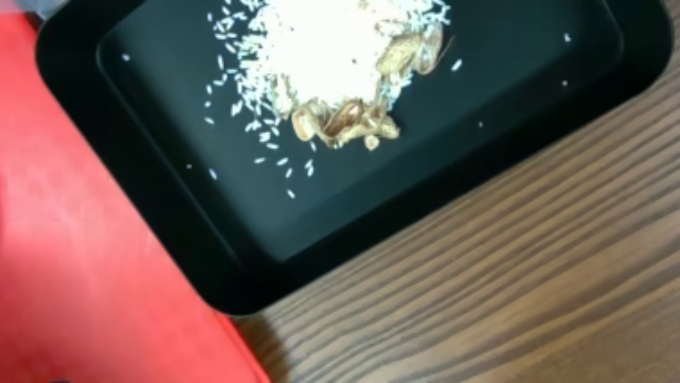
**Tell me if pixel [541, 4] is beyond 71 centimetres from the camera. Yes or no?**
no

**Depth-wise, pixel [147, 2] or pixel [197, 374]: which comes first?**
pixel [147, 2]

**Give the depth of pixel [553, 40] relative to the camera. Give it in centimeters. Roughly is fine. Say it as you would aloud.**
twenty-nine centimetres

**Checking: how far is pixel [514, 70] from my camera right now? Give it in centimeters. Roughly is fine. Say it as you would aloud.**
thirty centimetres

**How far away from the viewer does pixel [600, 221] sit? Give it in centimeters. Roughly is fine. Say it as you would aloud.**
thirty-one centimetres

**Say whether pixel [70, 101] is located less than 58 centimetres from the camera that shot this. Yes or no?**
yes

